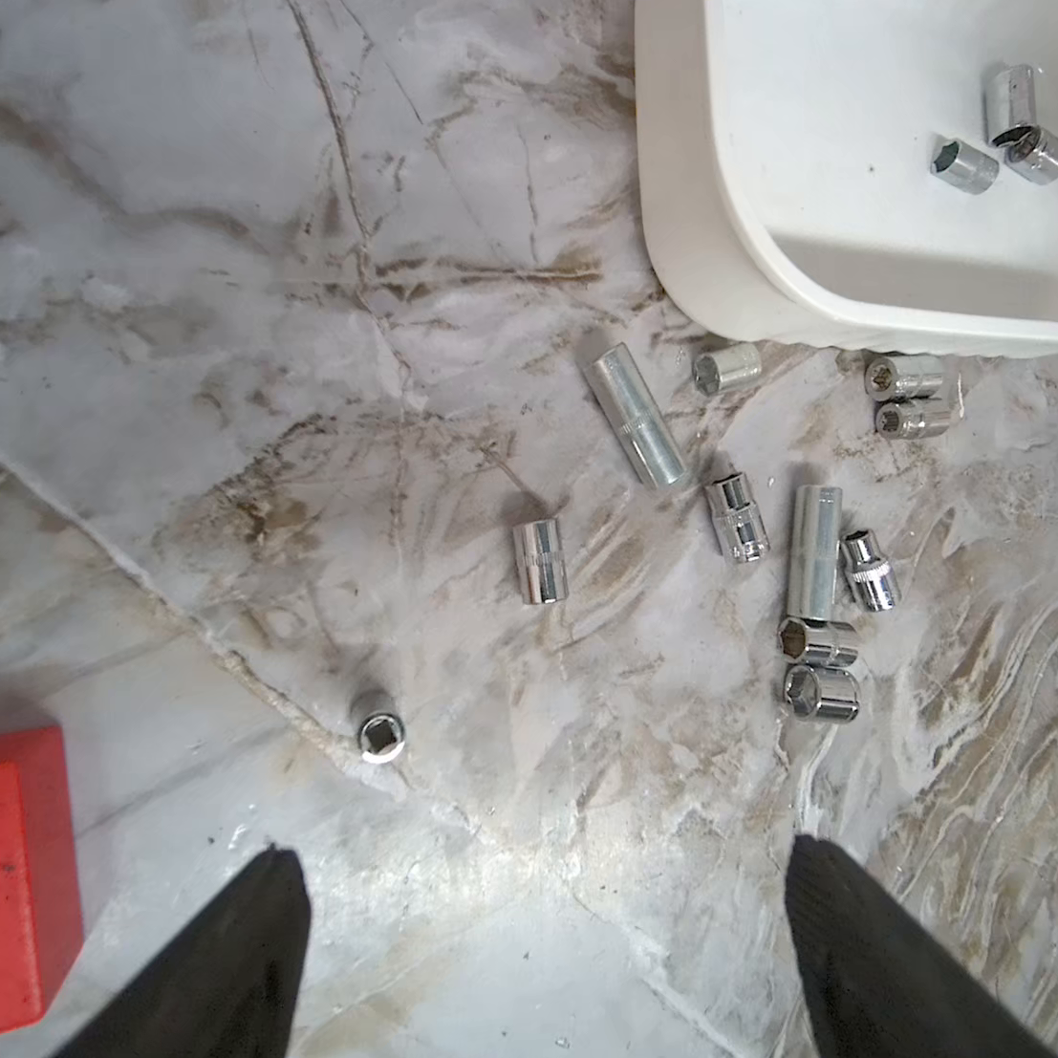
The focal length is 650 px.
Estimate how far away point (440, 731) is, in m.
0.206
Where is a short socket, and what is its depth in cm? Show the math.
Location: (727, 496)
Edges: (723, 479), (751, 561)
Apparent size = √((751 - 723)² + (561 - 479)²) = 87 px
Actual size ≈ 2.9 cm
Distance from the camera = focal length × actual size / apparent size = 650 × 2.9 / 87 = 21.7 cm
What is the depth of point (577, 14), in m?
0.227
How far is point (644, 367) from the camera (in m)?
0.234
